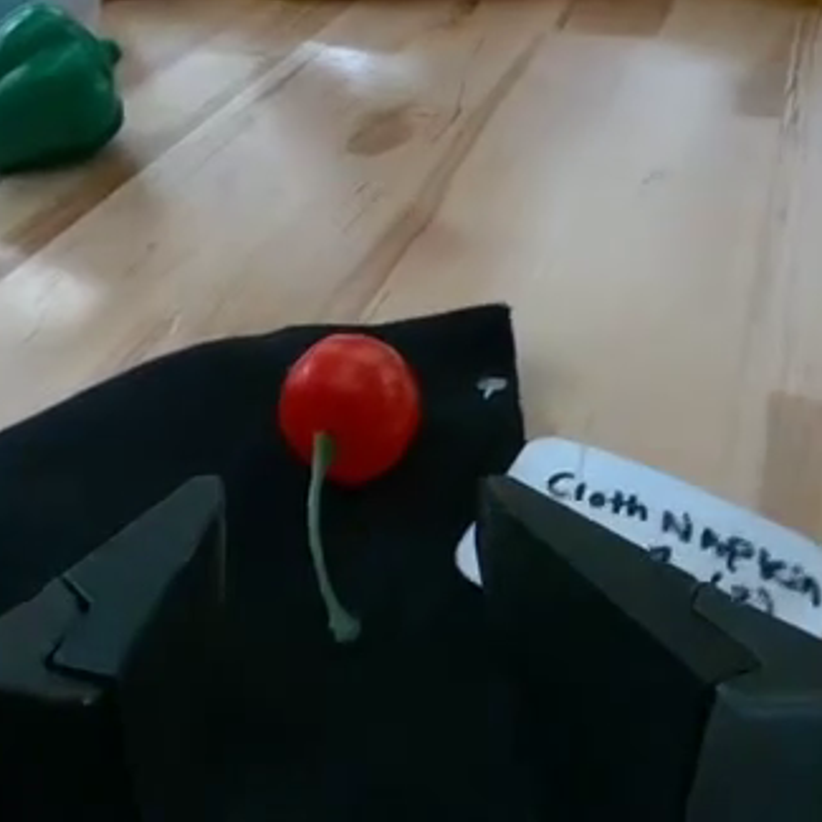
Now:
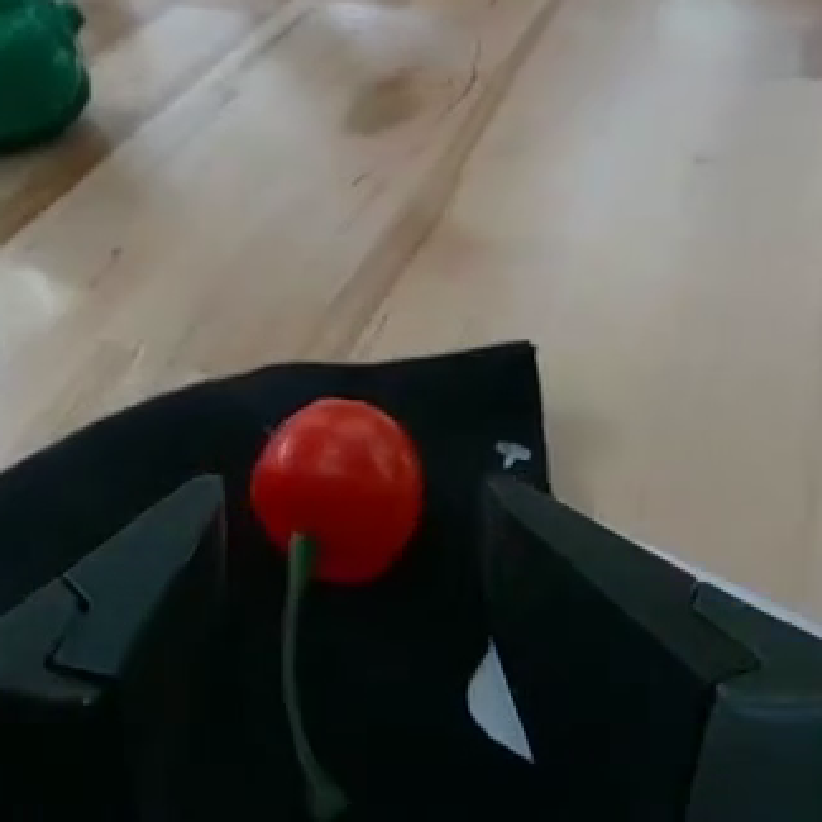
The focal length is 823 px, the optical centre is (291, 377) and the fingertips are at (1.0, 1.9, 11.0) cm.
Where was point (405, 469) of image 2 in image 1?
[406, 391]
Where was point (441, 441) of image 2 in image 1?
[433, 378]
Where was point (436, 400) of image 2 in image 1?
[429, 349]
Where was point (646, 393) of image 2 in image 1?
[601, 346]
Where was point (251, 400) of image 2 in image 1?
[275, 350]
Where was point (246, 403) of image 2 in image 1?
[271, 351]
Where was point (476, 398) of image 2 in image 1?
[462, 346]
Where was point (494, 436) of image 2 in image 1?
[476, 375]
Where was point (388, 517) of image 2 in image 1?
[392, 424]
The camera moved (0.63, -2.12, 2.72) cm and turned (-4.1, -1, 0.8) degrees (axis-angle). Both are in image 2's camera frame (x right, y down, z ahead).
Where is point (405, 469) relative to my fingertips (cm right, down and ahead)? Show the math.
Same point in image 1: (406, 391)
Lens distortion: small
Without the rotation = (406, 391) rotated by (4.1, 1, -0.8) degrees = (421, 330)
Parallax in y = 330 - 469 = -139 px
Pixels from centre = 330 - 377 = -47 px
Depth = (focal length * move down - pixels from centre * move ahead) / parallax = (823 * (-2.12) - (-47) * 2.72) / (-139) = (-1744.76 - (-127.84)) / (-139) = -1616.92 / (-139) = 11.6 cm
Right of the camera = (x - centre x) * depth / focal length = (405 - 291) * 11.6 / 823 = 1.6 cm
Down from the camera = (y - centre y) * depth / focal length = (469 - 377) * 11.6 / 823 = 1.3 cm
From the fingertips = (right, down, depth) - fingertips = (1.6, 1.3, 11.6) - (1.0, 1.9, 11.0) = (0.6, -0.6, 0.6) cm
If I closed now, would that point be between the fingertips? maybe
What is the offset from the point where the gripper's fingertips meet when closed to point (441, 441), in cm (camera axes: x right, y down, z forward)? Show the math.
Same point in image 1: (433, 378)
Lens distortion: small
Without the rotation = (433, 378) rotated by (4.1, 1, -0.8) degrees = (448, 317)
Parallax in y = 317 - 441 = -124 px
Pixels from centre = 317 - 377 = -60 px
Depth = (focal length * move down - pixels from centre * move ahead) / parallax = (823 * (-2.12) - (-60) * 2.72) / (-124) = (-1744.76 - (-163.2)) / (-124) = -1581.56 / (-124) = 12.8 cm
Right of the camera = (x - centre x) * depth / focal length = (441 - 291) * 12.8 / 823 = 2.3 cm
Down from the camera = (y - centre y) * depth / focal length = (441 - 377) * 12.8 / 823 = 1.0 cm
From the fingertips = (right, down, depth) - fingertips = (2.3, 1.0, 12.8) - (1.0, 1.9, 11.0) = (1.3, -0.9, 1.8) cm
If I closed now, would that point be between the fingertips? no
